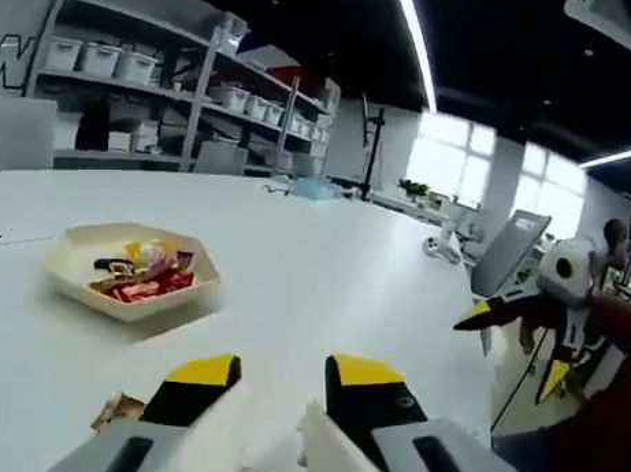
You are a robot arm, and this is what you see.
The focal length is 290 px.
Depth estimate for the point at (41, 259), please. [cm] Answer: 23.0 cm
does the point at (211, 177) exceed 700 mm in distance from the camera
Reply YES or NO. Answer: YES
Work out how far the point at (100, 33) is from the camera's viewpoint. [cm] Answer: 145.8 cm
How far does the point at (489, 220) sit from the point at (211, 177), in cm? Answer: 514.0 cm
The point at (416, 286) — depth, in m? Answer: 0.530 m
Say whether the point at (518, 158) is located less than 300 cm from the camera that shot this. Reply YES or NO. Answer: NO
